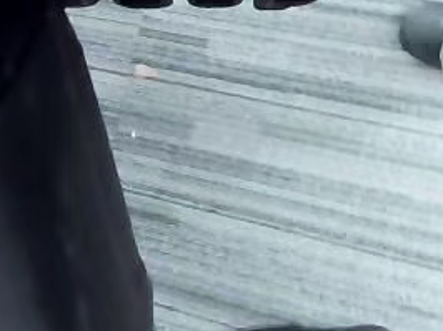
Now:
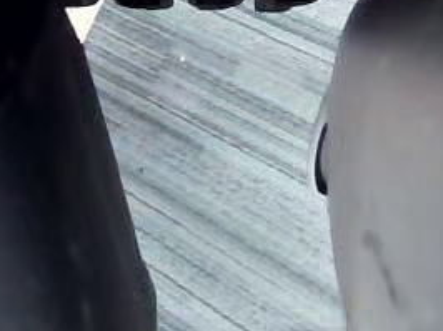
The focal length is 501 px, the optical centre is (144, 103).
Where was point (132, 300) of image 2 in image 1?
on the gripper
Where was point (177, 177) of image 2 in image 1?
[162, 260]
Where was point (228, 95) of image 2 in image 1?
[192, 162]
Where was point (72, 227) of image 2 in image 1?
on the gripper
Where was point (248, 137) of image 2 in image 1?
[223, 200]
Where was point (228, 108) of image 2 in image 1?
[196, 176]
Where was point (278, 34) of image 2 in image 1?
[225, 89]
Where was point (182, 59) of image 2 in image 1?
[135, 136]
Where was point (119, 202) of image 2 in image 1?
on the gripper
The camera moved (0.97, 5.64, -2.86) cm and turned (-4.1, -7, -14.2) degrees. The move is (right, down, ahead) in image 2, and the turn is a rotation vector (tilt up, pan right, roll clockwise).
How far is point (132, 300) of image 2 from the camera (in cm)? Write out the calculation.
Same point in image 1: it moves with the camera, so can't triangulate
Estimated depth ~ 7.2 cm
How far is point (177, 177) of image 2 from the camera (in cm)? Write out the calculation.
Same point in image 1: (162, 260)
Lens distortion: small
Without the rotation = (162, 260) rotated by (4.1, 7, 14.2) degrees = (188, 230)
Shift in y = 230 - 177 = 53 px
Pixels from centre = 230 - 103 = 127 px
Depth = (focal length * move down - pixels from centre * move ahead) / shift = (501 * 5.64 - 127 * (-2.86)) / 53 = (2825.64 - (-363.22)) / 53 = 3188.86 / 53 = 60.2 cm
